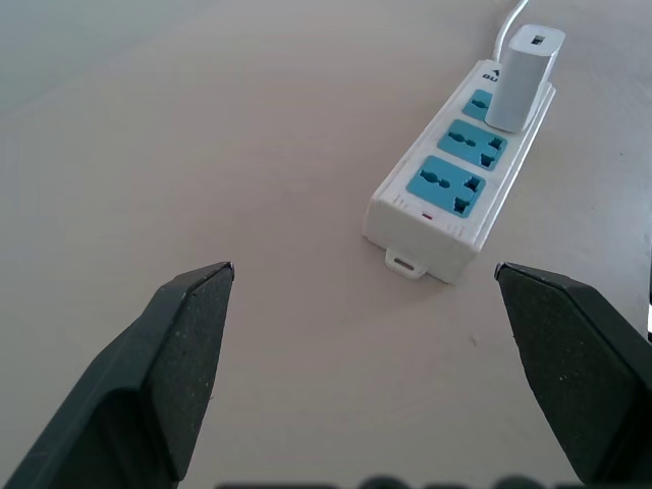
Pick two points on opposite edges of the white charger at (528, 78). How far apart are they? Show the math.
Real span ≈ 2.5 cm
Opposite edges: (502, 69), (545, 85)
Span in pixels = √((545 - 502)² + (85 - 69)²) = 46 px
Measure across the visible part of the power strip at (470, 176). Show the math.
Real span ≈ 5.8 cm
Opposite edges: (411, 147), (507, 194)
Span in pixels = √((507 - 411)² + (194 - 147)²) = 107 px
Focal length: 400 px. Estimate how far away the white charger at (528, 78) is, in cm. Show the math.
Distance = focal length × real span / span in pixels = 400 × 2.5 / 46 = 21.7 cm
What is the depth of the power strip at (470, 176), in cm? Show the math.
Distance = focal length × real span / span in pixels = 400 × 5.8 / 107 = 21.7 cm
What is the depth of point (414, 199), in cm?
20.5
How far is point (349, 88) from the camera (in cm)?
31.1
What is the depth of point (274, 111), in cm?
28.8
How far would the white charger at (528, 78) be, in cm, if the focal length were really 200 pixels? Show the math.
Distance = focal length × real span / span in pixels = 200 × 2.5 / 46 = 10.9 cm
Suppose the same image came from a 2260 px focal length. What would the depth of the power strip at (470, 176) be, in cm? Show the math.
Distance = focal length × real span / span in pixels = 2260 × 5.8 / 107 = 122.5 cm
